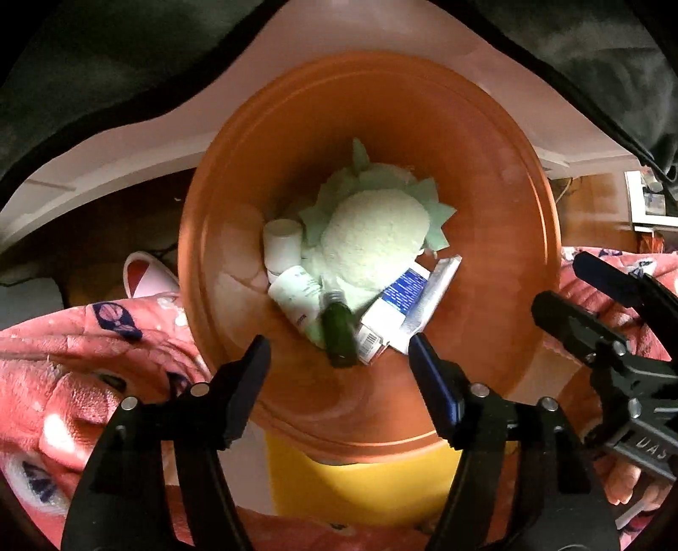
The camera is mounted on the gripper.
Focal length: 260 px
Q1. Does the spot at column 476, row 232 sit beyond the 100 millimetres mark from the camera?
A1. Yes.

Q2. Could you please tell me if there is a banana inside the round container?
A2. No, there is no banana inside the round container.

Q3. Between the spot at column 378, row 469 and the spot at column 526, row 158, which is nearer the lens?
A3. The spot at column 526, row 158, it seems.

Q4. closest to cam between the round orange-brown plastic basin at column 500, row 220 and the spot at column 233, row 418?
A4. It looks like the spot at column 233, row 418 is nearer.

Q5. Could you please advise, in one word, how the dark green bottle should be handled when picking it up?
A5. Gently

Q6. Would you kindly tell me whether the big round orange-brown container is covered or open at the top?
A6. Open at the top

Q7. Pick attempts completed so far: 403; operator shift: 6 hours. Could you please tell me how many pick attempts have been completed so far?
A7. So far, 403 pick attempts have been completed.

